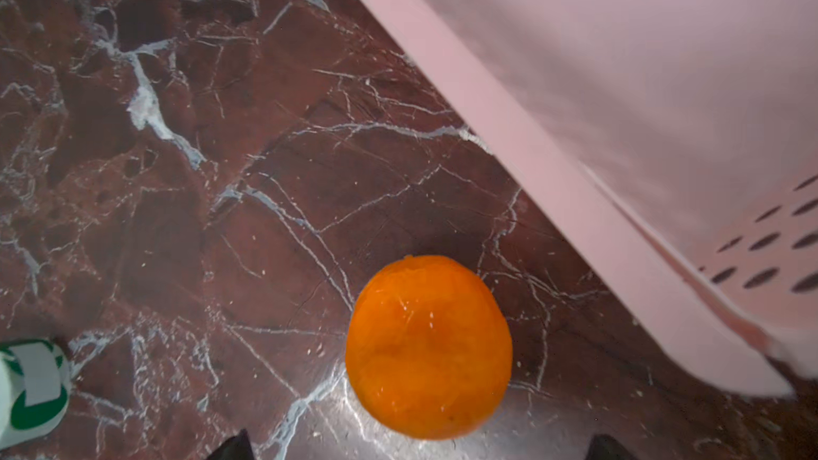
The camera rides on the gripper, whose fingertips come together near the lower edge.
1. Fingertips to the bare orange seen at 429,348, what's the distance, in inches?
1.3
